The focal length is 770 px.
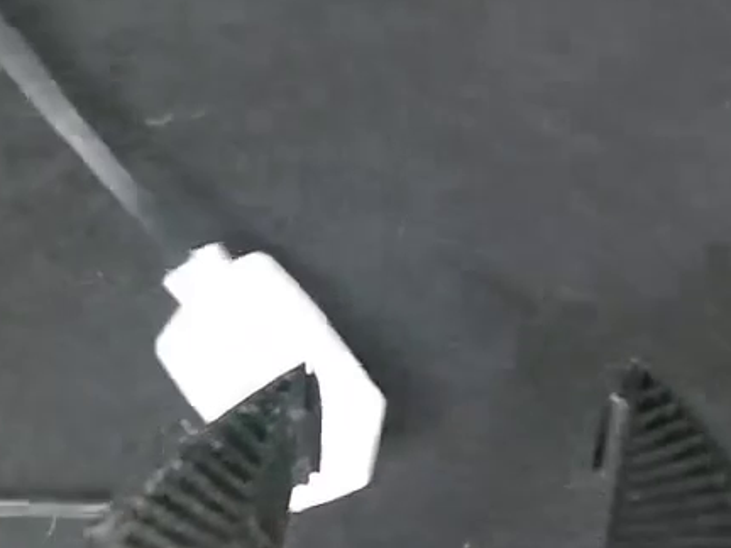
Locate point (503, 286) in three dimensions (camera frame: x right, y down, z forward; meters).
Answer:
(0.031, 0.003, 0.172)

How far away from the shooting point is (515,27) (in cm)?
14.8

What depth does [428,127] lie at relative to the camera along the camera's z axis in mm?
156

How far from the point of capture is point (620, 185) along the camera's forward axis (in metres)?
0.162

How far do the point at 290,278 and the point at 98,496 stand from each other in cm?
7.9

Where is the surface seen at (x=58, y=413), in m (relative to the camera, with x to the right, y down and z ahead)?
(-0.074, 0.033, 0.185)

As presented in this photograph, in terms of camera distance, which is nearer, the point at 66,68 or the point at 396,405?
the point at 66,68

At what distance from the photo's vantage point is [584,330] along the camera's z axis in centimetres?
17.6

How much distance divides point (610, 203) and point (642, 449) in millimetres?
73

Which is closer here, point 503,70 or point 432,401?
point 503,70

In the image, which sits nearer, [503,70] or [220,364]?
[503,70]

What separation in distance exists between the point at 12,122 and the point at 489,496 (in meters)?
0.141

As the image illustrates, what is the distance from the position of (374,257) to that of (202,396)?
0.052 meters

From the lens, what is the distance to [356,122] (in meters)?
0.156

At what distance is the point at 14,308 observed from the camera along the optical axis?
0.173 metres

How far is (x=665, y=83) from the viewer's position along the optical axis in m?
0.153

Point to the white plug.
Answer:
(264, 357)

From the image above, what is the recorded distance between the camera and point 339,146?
15.8 cm
